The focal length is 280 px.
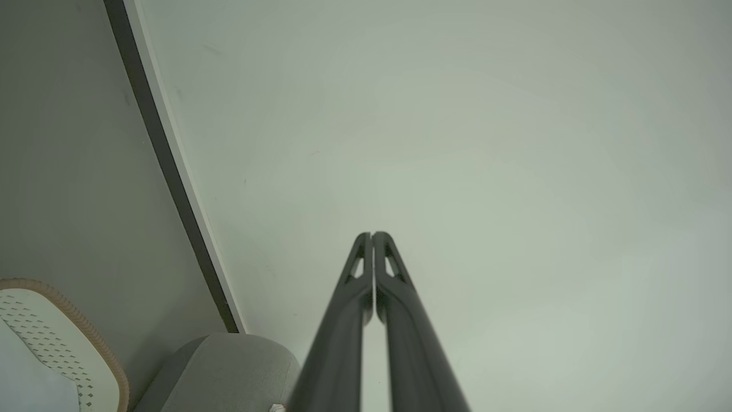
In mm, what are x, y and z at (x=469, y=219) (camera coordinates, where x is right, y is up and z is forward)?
(267, -2, 714)

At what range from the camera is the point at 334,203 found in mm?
705

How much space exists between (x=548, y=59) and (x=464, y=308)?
693mm

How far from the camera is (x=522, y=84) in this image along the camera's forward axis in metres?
0.548

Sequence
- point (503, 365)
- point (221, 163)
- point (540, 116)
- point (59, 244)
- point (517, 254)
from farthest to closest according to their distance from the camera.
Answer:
1. point (503, 365)
2. point (517, 254)
3. point (221, 163)
4. point (540, 116)
5. point (59, 244)

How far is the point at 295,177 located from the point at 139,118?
360 mm

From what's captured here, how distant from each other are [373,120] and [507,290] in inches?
25.20

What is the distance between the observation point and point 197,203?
27.75 inches

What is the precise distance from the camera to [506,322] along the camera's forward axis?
2.966 ft

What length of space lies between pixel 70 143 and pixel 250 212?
0.361m

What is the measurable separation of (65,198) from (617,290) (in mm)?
1350

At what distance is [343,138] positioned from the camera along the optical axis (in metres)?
0.619

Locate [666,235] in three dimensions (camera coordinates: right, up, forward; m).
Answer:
(0.809, -0.045, 0.708)

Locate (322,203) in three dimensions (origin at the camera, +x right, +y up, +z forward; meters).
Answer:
(-0.108, 0.037, 0.706)

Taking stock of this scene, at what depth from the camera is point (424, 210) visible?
0.706 meters

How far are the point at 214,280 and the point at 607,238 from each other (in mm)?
1122

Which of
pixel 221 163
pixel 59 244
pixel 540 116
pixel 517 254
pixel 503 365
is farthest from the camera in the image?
pixel 503 365

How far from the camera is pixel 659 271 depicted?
77.1cm

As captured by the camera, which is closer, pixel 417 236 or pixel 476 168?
pixel 476 168

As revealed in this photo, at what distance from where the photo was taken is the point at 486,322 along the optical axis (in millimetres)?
908

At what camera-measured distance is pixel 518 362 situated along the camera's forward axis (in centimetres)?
100.9

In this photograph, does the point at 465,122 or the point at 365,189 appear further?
the point at 365,189

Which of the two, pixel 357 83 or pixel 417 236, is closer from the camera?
pixel 357 83
